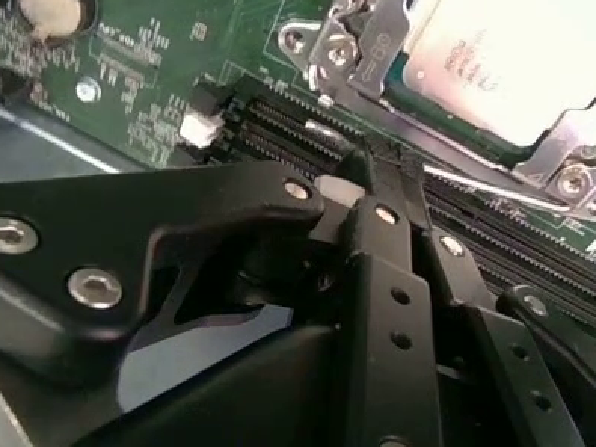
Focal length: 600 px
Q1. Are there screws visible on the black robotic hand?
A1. Yes, several silver screws are visible on it.

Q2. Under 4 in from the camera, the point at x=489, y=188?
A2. No.

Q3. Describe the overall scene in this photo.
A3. A black mechanical hand with jointed fingers reaches over a green computer circuit board. Long black slots run diagonally across the board, and a processor sits in a metal frame beside them.

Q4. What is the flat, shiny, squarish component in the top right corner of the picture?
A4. It is a computer processor held in a metal socket frame.

